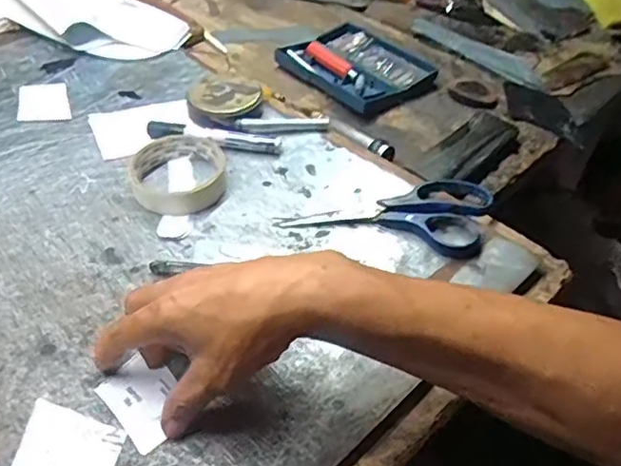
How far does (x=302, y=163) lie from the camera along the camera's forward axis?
57.0 centimetres

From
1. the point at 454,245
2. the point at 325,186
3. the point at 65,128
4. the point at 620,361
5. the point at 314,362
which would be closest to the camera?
the point at 620,361

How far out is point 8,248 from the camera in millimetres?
487

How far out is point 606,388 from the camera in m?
0.314

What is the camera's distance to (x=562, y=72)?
2.620 feet

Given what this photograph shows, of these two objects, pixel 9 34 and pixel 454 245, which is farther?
pixel 9 34

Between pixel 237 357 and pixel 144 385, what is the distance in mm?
105

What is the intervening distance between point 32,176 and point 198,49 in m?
0.308

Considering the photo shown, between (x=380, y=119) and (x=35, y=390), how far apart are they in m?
0.444

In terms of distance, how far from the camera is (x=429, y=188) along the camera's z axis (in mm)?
534

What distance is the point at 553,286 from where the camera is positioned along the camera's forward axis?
466mm

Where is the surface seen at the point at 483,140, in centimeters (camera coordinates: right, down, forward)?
(17.8, -9.5, 62.4)

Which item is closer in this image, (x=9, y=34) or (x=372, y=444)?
(x=372, y=444)

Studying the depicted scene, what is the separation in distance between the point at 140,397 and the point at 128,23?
1.705 feet

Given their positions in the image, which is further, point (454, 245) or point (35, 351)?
point (454, 245)

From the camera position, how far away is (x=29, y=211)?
0.520 metres

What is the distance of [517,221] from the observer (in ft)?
3.015

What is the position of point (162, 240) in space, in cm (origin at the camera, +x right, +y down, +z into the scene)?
(-12.2, 0.6, 49.9)

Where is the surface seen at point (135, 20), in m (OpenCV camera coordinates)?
(-0.218, -0.265, 0.754)

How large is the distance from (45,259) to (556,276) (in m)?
0.403

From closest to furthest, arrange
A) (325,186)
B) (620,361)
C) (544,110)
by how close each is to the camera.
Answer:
(620,361)
(325,186)
(544,110)

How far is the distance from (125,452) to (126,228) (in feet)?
0.652

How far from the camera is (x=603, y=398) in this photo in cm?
31.5
